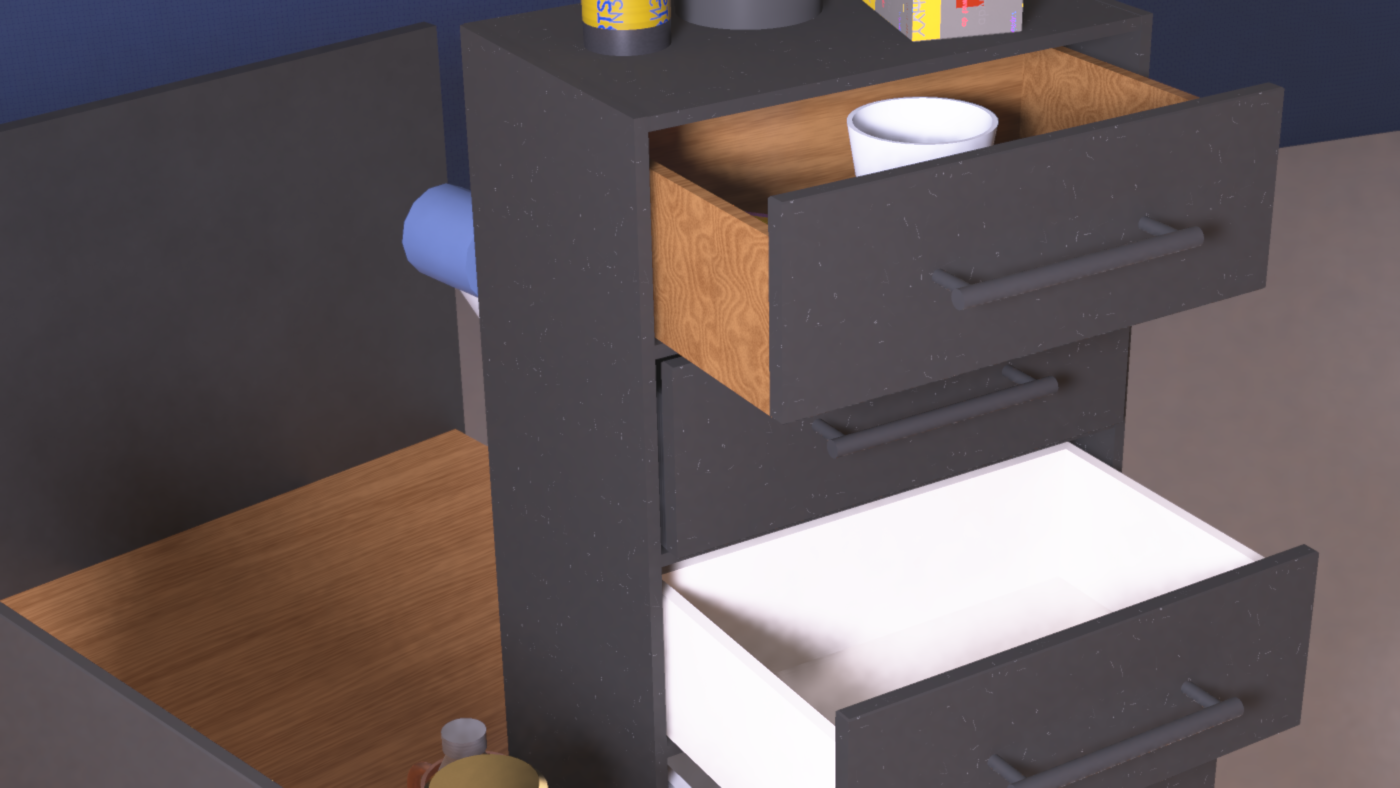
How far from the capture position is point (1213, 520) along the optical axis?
12.585ft

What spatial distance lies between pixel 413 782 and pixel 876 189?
0.749 m

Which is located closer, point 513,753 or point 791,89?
point 791,89

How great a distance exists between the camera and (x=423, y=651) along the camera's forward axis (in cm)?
193.3

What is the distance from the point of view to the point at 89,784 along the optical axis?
3.596 ft

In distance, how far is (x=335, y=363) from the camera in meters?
2.194

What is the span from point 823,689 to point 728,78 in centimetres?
38.8

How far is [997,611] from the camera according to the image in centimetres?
145.3

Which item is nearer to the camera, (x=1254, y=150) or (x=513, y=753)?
(x=1254, y=150)

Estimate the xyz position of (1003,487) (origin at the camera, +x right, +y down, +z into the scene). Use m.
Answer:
(0.193, 0.059, 1.436)

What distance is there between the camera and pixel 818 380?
44.28 inches

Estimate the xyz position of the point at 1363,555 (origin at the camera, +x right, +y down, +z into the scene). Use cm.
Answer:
(109.2, 26.6, 371.8)

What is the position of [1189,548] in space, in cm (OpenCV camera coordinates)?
(29.6, 9.4, 136.7)

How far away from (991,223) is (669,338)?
18.6 centimetres

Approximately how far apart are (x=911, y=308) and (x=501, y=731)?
0.797 m

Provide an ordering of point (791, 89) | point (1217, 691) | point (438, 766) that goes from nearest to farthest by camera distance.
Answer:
point (791, 89) < point (1217, 691) < point (438, 766)

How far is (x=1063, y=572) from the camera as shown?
4.879ft

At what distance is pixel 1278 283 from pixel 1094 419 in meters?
3.519

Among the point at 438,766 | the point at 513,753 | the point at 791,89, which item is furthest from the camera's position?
the point at 438,766

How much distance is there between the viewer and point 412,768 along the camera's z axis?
166.2 centimetres

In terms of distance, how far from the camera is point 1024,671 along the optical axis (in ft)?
3.905

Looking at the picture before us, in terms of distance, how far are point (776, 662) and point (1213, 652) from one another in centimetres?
27.1

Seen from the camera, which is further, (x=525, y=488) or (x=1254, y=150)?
(x=525, y=488)
